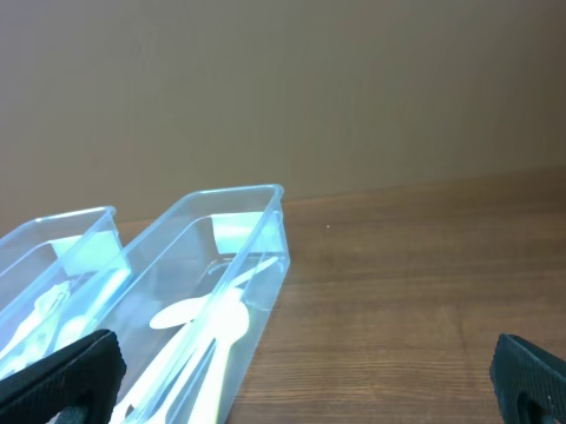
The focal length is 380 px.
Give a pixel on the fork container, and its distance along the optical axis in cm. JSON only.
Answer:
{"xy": [63, 220], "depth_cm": 50.8}

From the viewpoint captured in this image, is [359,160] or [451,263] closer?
[451,263]

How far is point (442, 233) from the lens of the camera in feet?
1.526

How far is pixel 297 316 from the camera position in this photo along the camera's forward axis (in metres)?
0.388

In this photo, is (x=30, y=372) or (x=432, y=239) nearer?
(x=30, y=372)

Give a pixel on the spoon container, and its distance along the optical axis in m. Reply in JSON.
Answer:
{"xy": [234, 196], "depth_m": 0.470}

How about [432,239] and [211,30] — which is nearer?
[432,239]

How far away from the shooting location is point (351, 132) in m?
0.579

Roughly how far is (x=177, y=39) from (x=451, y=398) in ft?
1.789

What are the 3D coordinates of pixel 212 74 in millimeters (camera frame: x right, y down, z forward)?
(-102, -202, 567)

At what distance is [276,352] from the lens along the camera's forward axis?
350 millimetres

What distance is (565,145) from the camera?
1.767 feet

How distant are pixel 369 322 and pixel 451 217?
0.220 meters

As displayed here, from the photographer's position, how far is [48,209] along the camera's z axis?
730mm

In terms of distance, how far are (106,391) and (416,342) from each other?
0.290 metres

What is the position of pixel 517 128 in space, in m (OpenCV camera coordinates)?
(0.345, -0.123, 0.539)

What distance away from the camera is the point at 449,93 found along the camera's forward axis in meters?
0.530

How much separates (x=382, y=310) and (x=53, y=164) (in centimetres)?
61.1

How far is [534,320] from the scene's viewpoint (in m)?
0.314
